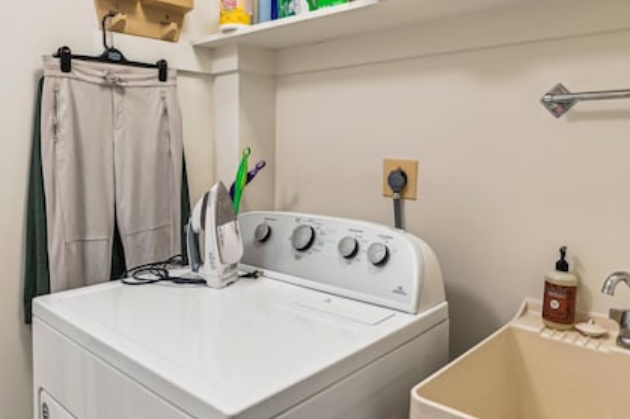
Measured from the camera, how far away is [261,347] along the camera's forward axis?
870 millimetres

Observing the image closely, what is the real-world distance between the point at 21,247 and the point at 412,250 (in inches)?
39.0

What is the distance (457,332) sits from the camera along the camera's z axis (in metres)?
1.29

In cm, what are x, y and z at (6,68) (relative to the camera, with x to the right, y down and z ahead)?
(-78, -36, 118)

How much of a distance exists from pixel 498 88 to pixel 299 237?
61cm

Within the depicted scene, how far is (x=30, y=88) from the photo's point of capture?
1224mm

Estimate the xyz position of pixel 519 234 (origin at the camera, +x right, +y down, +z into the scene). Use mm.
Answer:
(481, 55, 1163)

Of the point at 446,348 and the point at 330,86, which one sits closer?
the point at 446,348

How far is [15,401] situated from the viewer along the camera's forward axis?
128 centimetres

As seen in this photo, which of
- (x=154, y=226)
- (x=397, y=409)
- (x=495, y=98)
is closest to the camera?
(x=397, y=409)

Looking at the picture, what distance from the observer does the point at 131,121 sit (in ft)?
4.54

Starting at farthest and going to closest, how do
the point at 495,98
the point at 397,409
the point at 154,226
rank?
the point at 154,226, the point at 495,98, the point at 397,409

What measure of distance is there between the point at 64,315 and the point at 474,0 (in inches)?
44.2

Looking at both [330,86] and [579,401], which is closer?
[579,401]

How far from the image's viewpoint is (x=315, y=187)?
1568 millimetres

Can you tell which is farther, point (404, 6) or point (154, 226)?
point (154, 226)

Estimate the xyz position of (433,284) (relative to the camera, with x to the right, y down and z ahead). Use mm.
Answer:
(257, 159, 1076)

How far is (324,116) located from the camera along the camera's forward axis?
5.00ft

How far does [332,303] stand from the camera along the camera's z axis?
1.11 metres

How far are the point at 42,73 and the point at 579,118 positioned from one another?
131 centimetres

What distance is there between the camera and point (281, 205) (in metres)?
1.69

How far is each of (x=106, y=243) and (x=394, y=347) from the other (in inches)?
33.7

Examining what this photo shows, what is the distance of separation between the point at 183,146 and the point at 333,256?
680 millimetres
